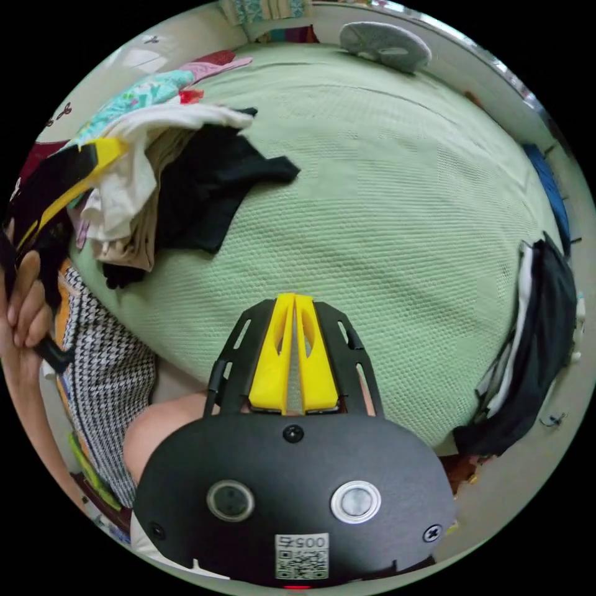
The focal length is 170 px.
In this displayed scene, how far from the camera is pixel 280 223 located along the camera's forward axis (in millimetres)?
196

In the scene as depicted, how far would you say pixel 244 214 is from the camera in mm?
201

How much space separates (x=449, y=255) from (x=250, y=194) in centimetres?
27.9

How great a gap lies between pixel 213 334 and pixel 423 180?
0.37 meters

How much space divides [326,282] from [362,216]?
0.307ft

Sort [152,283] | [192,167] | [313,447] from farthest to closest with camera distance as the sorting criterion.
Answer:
[152,283], [192,167], [313,447]

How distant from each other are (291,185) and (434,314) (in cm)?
24.4

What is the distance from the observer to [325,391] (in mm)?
63

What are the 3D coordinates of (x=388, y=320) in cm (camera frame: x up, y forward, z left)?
(-2.1, 18.5, -10.3)

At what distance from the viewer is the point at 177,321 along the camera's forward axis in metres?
0.21

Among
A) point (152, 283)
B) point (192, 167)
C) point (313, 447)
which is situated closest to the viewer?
point (313, 447)

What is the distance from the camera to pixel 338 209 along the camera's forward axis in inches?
7.46

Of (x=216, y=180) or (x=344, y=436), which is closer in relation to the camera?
(x=344, y=436)

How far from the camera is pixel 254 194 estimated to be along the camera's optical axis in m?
0.20

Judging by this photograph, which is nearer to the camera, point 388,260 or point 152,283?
point 388,260

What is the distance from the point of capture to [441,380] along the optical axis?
0.567ft

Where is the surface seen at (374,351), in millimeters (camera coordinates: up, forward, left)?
(-58, 184, -86)

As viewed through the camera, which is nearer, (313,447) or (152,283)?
(313,447)

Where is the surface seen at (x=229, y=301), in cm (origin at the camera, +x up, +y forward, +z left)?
(0.0, 20.3, 8.7)

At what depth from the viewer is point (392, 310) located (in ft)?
0.61

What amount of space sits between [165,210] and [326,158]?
0.24m

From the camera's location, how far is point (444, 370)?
17.3cm

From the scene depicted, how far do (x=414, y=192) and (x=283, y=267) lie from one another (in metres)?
0.21
